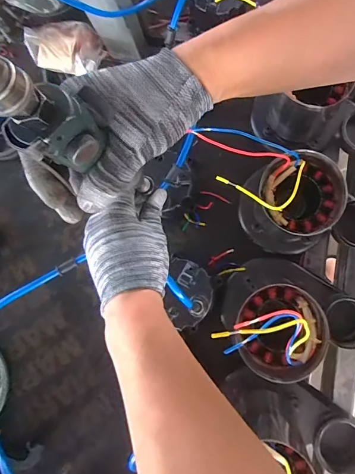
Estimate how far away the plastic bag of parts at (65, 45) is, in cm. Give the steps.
Endpoints: (28, 50), (106, 51)
True size ~ 12.1 cm
Size in the image = sqrt((106 - 28)**2 + (51 - 50)**2) = 78 px
Focal length ~ 350 px
Distance = focal length * true size / size in the image = 350 * 12.1 / 78 = 54.3 cm
